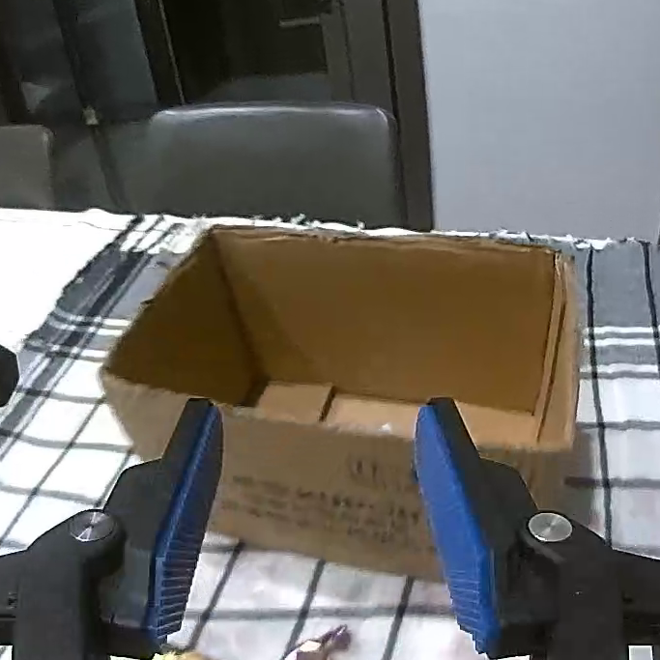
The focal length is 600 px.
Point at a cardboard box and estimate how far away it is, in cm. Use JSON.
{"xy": [318, 339], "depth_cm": 42.1}
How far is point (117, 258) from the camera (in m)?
0.68
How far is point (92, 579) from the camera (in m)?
0.07
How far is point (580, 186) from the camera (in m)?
1.34
